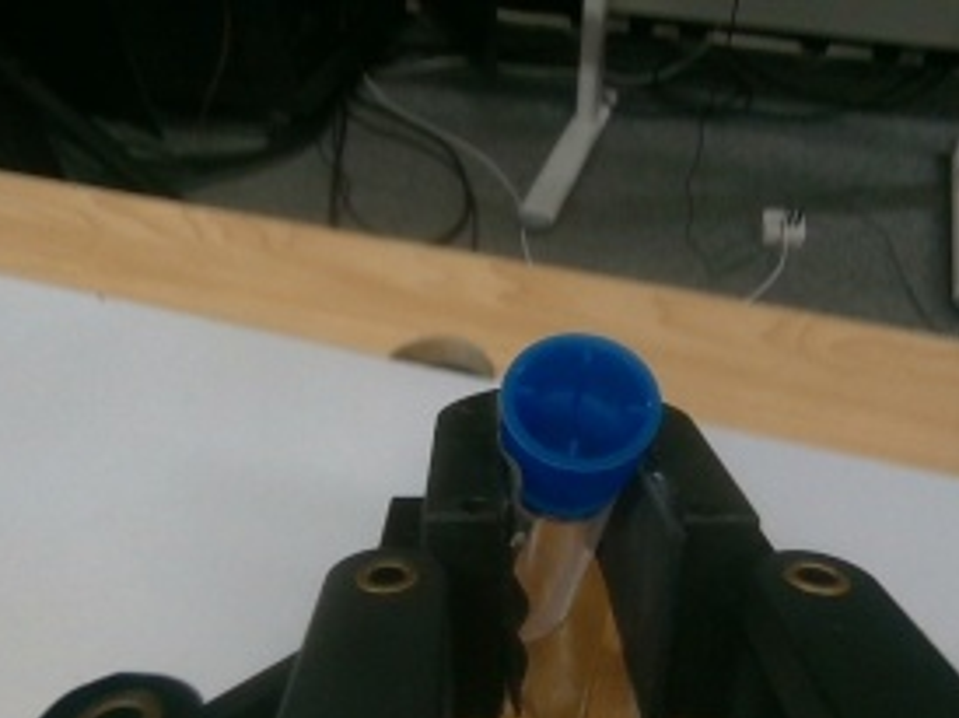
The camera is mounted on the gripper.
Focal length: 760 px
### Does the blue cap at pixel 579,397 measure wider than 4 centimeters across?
no

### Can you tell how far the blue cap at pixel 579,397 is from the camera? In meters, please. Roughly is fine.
0.09

